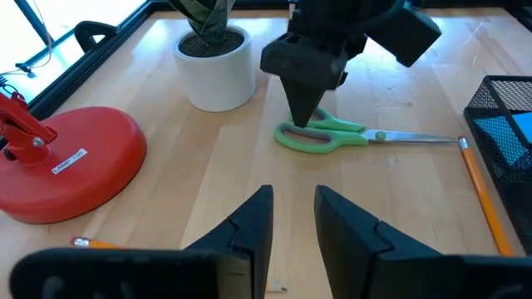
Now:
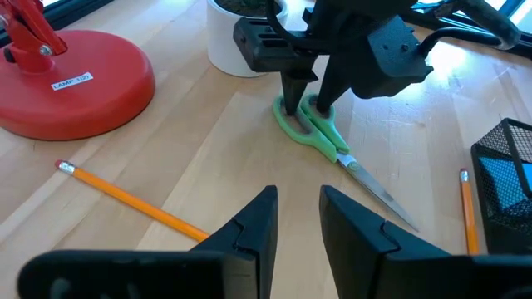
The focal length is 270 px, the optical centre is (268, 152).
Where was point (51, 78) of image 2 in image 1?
[50, 163]
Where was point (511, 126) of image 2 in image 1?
[494, 82]
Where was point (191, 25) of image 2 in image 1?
[167, 75]
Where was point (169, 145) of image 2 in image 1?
[170, 195]
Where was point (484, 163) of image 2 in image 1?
[479, 125]
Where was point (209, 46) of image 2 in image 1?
[187, 90]
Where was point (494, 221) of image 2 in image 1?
[505, 180]
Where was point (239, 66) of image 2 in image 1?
[220, 101]
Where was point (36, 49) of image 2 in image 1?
[30, 143]
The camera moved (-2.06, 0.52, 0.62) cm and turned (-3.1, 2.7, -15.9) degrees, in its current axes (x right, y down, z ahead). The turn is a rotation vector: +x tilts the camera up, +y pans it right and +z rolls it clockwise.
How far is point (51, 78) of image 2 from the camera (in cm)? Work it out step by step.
In image 1: (50, 163)
Lens distortion: small
Without the rotation = (50, 163) rotated by (3.1, -2.7, 15.9) degrees = (35, 84)
Parallax in x = 35 - 51 = -16 px
Pixels from centre = 35 - 268 = -233 px
Depth = (focal length * move right - pixels from centre * move ahead) / parallax = (270 * (-2.06) - (-233) * 0.62) / (-16) = (-556.2 - (-144.46)) / (-16) = -411.74 / (-16) = 25.7 cm
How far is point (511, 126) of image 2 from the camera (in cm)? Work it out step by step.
In image 1: (494, 82)
Lens distortion: small
Without the rotation = (494, 82) rotated by (3.1, -2.7, 15.9) degrees = (487, 131)
Parallax in x = 487 - 511 = -24 px
Pixels from centre = 487 - 268 = 219 px
Depth = (focal length * move right - pixels from centre * move ahead) / parallax = (270 * (-2.06) - 219 * 0.62) / (-24) = (-556.2 - 135.78) / (-24) = -691.98 / (-24) = 28.8 cm
